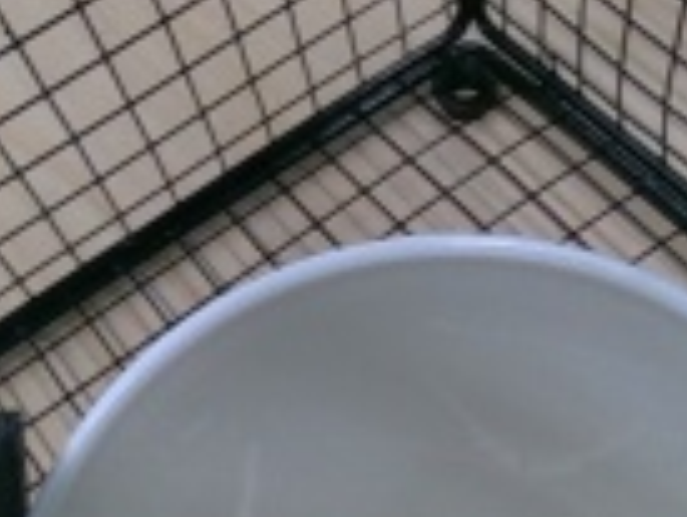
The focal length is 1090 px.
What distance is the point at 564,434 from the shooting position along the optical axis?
10.7cm

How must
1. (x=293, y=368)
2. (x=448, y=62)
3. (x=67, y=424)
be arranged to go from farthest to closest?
(x=448, y=62)
(x=67, y=424)
(x=293, y=368)

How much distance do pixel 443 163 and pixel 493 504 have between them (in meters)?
0.143

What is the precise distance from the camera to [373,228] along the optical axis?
0.244 m

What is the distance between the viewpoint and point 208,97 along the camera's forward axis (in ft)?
0.899

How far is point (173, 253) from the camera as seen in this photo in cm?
24.8

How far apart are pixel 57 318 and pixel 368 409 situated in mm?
150

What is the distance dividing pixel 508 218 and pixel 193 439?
0.153 metres

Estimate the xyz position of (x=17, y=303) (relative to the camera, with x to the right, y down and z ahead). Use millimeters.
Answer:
(-74, 10, 248)

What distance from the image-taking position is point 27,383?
0.234 m

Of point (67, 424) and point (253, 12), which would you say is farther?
point (253, 12)

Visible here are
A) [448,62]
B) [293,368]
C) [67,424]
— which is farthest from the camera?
[448,62]

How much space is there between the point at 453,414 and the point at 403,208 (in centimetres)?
14.0

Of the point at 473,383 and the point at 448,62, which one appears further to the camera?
the point at 448,62

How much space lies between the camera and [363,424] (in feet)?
0.359

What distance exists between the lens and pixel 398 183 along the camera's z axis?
251 mm

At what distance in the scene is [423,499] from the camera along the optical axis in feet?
0.388

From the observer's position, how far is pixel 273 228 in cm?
24.7

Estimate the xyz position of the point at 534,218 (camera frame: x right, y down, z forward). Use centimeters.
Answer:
(4.2, -0.8, 24.1)

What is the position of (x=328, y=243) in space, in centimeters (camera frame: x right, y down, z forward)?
(-0.3, -0.3, 24.2)

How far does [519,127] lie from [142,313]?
0.095 meters

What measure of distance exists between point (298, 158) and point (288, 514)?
15.1 cm

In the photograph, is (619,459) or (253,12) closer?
(619,459)
